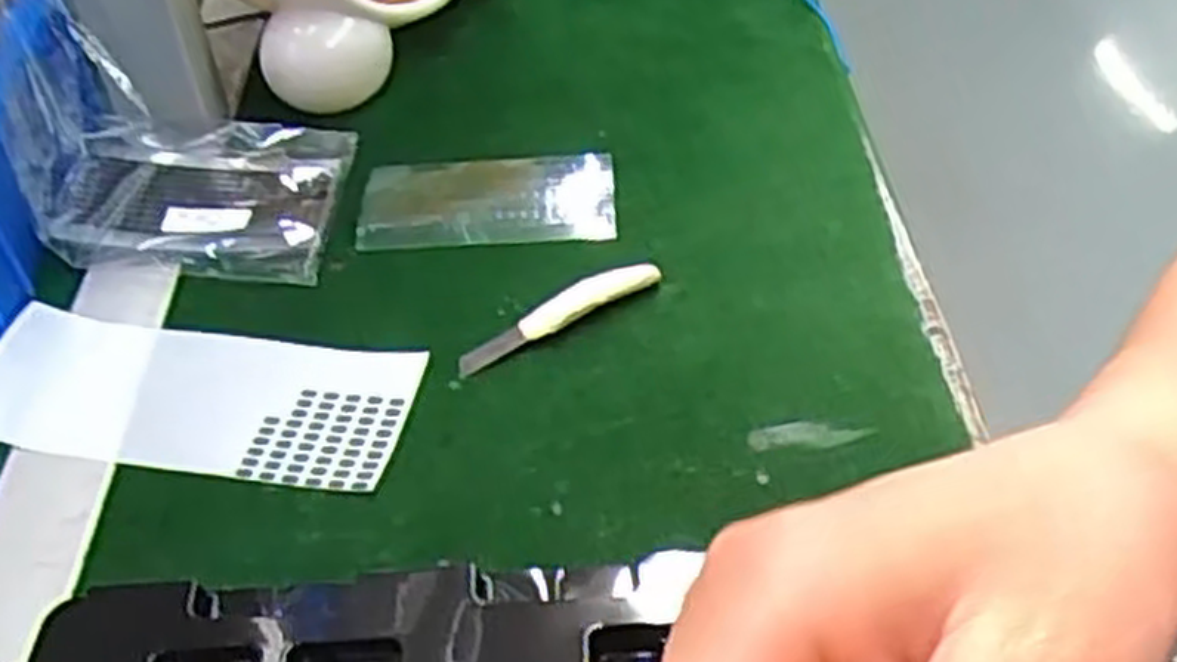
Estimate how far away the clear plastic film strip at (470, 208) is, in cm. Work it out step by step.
Opposite edges: (361, 207), (614, 196)
Physical size parallel to the image plane ≈ 11.1 cm
Size in the image = √((614 − 361)² + (207 − 196)²) = 253 px
Focal length ≈ 1160 px
Depth = focal length × physical size ÷ size in the image = 1160 × 11.1 ÷ 253 = 50.9 cm
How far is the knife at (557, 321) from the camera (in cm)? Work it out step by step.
Opposite edges: (458, 361), (655, 264)
Physical size parallel to the image plane ≈ 8.4 cm
Size in the image = √((655 − 458)² + (361 − 264)²) = 220 px
Depth = focal length × physical size ÷ size in the image = 1160 × 8.4 ÷ 220 = 44.3 cm
